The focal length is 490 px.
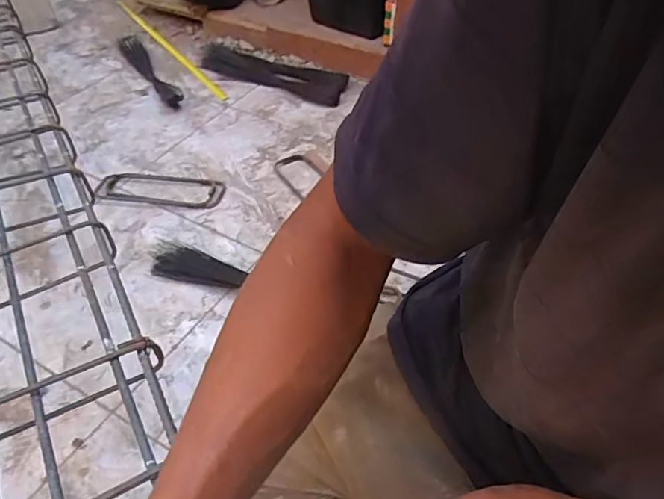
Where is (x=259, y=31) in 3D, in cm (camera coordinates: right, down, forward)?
(-21.3, -61.6, 149.4)

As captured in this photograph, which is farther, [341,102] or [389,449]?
[341,102]

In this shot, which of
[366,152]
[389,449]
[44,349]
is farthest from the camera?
[44,349]

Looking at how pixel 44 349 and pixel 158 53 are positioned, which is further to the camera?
pixel 158 53

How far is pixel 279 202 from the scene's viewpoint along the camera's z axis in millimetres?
1079

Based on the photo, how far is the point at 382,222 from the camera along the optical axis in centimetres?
25.8

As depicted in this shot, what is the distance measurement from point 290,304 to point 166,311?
2.140 feet

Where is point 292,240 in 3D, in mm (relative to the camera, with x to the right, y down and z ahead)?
(-24, -4, 292)

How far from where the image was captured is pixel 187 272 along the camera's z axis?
905 millimetres

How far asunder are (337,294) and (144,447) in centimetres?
33.9

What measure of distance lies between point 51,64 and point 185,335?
3.430 feet

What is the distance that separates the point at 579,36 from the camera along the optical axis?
6.73 inches

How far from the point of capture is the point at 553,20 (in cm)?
17.4

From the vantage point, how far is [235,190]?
3.619 ft

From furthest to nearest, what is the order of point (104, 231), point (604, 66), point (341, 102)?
point (341, 102)
point (104, 231)
point (604, 66)

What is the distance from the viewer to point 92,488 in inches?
25.47

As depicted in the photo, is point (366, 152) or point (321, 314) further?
point (321, 314)

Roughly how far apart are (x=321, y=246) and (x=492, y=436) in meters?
0.275

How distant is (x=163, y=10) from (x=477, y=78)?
1.729 meters

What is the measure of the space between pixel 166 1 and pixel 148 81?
1.324ft

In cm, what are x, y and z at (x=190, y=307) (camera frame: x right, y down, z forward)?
(-25.7, 10.8, 87.7)

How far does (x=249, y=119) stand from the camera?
1.290 meters

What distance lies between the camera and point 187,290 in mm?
899
